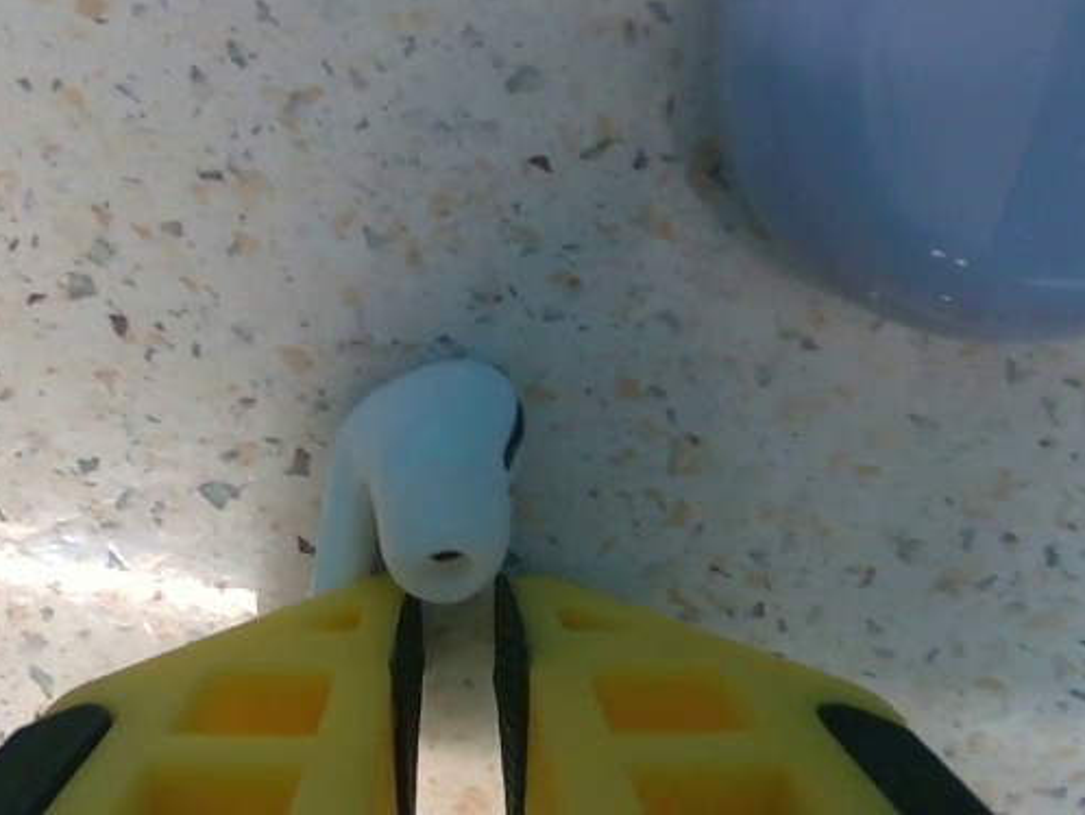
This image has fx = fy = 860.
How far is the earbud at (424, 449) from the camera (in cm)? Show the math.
Physical size ≈ 2.2 cm
Opposite edges: (407, 590), (435, 365)
Size in pixels = √((435 − 407)² + (590 − 365)²) = 227 px
Depth = focal length × physical size ÷ size in pixels = 860 × 2.2 ÷ 227 = 8.3 cm
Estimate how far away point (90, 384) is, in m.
0.092
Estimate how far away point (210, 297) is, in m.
0.089
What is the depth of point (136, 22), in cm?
8.5
